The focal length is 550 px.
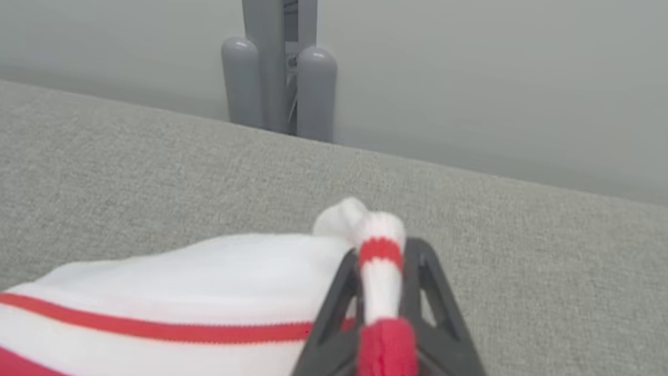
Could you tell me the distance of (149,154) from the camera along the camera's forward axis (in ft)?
0.893

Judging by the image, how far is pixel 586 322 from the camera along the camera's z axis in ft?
0.668

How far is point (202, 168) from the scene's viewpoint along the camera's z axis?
265mm

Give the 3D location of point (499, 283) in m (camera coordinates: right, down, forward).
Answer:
(0.067, 0.039, 0.217)

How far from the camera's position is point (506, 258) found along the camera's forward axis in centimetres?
22.6

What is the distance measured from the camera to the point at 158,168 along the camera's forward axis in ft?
0.869

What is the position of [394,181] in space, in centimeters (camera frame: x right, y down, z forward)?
(2.9, -0.3, 26.1)

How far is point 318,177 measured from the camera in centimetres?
26.2

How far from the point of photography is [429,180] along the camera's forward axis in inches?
10.36

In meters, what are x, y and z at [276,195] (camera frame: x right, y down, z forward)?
(-0.026, 0.003, 0.252)

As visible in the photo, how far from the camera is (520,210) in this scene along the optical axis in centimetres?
24.8

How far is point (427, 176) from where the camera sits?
26.6 centimetres
